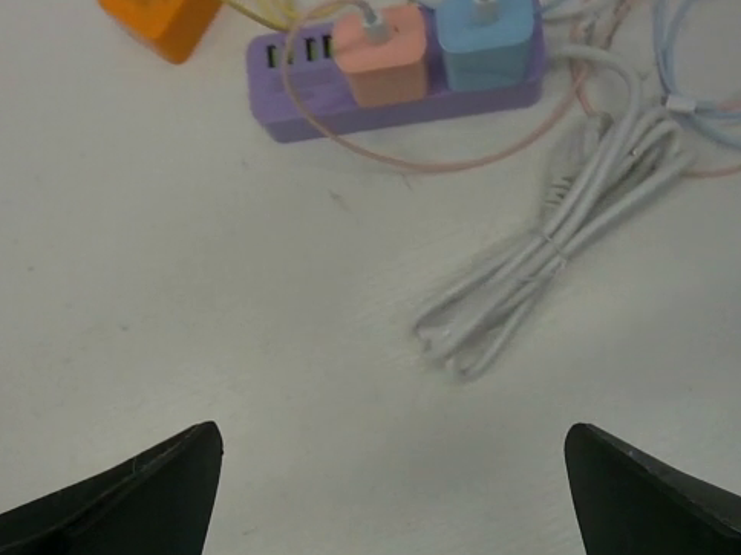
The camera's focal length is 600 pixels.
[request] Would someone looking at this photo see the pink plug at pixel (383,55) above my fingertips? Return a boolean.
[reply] True.
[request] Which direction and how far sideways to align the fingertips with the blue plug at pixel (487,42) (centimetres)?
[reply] Should be 4.1 cm to the right.
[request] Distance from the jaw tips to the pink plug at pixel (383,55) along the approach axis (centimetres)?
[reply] About 20.4 cm along the axis.
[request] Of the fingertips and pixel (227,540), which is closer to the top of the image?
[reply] The fingertips are nearer the top of the image than pixel (227,540).
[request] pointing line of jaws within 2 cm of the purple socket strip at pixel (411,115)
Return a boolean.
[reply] false
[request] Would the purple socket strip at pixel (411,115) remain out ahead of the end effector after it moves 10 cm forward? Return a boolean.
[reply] true
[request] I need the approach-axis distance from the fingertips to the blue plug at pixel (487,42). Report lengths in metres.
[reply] It's 0.202 m.
